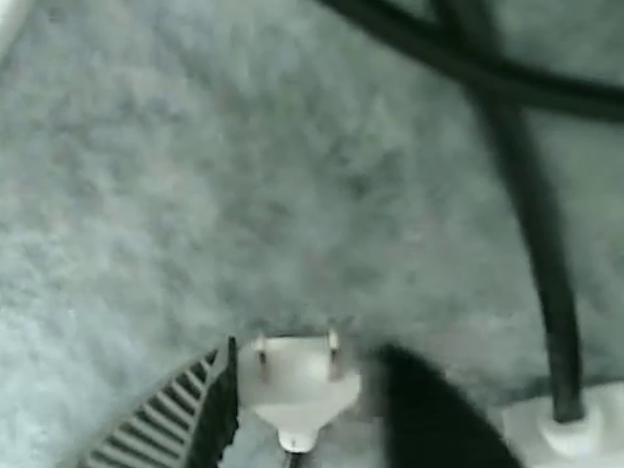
Has pixel [292, 400] got more than 2 inches of space between it and the camera? Return a boolean. Answer: True
Estimate the camera's range to pixel [413, 426]. A rough figure will do. Answer: 4 inches
Please tell me the depth of pixel [49, 266] as seen from the camera. A rough figure will do. Answer: 5 inches
How far from the camera would you say pixel [89, 334] is? A rough figure will do. Answer: 5 inches
How far back from the lens is pixel [88, 278]? A rough figure will do. Answer: 5 inches
